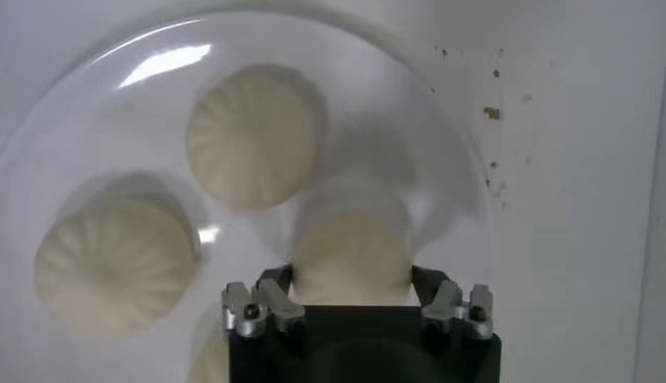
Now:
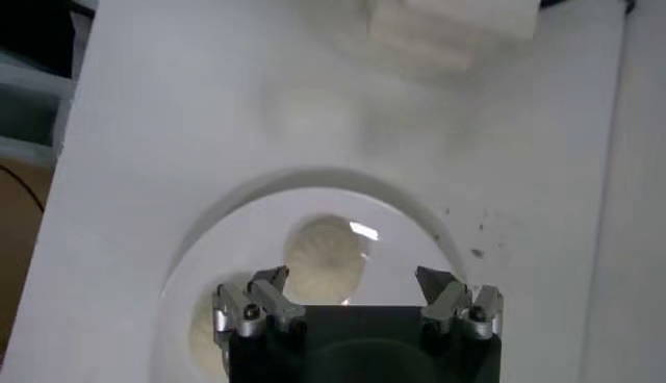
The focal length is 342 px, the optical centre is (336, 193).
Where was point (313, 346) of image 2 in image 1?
on the gripper
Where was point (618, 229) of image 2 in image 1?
out of view
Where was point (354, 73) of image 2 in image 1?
out of view
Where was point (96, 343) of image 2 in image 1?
out of view
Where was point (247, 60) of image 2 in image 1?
out of view
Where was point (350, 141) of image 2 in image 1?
out of view
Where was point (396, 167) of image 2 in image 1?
out of view
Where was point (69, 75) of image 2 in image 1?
out of view
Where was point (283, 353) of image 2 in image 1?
on the gripper
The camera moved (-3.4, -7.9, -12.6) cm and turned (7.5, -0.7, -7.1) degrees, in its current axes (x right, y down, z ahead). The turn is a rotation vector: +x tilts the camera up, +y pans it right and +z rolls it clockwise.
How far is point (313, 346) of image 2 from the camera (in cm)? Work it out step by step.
Same point in image 1: it moves with the camera, so can't triangulate
Depth by eye ≈ 13.9 cm
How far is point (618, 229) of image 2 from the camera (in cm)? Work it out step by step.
Same point in image 1: out of view, so can't triangulate
Depth by eye ≈ 38.2 cm
